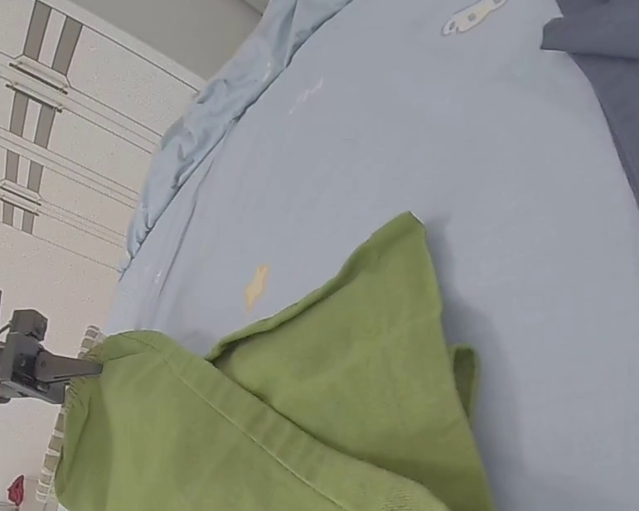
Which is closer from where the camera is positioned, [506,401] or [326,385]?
[506,401]

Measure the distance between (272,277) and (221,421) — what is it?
130 millimetres

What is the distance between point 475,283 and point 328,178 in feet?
0.576

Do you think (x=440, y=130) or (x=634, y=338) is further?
(x=440, y=130)

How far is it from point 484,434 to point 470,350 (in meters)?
0.027

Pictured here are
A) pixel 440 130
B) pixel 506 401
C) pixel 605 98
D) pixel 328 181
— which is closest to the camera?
pixel 506 401

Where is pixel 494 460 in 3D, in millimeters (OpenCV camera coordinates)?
(47, 55, 101)

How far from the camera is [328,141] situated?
340 millimetres

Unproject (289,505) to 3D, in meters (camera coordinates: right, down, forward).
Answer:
(-0.013, 0.080, 0.127)

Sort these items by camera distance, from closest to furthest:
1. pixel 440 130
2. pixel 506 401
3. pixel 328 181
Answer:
pixel 506 401 → pixel 440 130 → pixel 328 181

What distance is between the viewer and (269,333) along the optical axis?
217 mm

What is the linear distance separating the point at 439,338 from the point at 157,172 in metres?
1.073

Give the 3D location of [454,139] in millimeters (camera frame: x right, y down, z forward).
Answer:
(61, -57, 202)

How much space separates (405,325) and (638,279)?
0.075 metres

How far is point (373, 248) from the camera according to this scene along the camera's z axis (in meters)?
0.186

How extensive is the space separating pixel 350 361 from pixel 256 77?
682 mm

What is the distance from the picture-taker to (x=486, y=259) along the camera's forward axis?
14.5cm

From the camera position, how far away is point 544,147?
0.150 m

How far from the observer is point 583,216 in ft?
0.392

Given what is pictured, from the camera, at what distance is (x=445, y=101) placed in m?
0.229

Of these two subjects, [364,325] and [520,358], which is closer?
[520,358]

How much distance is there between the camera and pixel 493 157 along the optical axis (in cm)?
17.1

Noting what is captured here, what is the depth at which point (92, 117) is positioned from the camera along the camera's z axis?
161.1 centimetres
